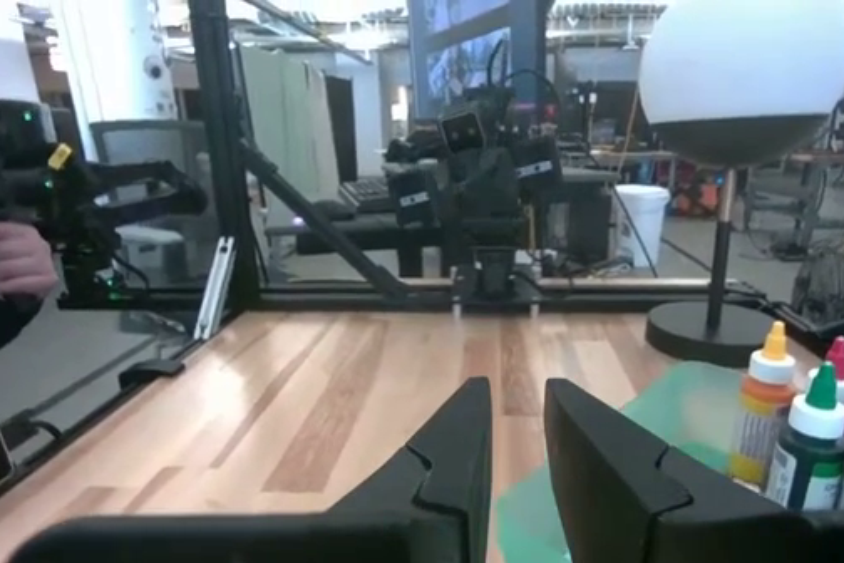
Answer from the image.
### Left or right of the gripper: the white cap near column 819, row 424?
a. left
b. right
b. right

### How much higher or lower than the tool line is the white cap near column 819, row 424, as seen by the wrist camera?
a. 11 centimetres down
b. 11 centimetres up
a. 11 centimetres down

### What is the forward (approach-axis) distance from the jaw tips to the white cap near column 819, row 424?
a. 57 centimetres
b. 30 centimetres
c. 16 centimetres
c. 16 centimetres

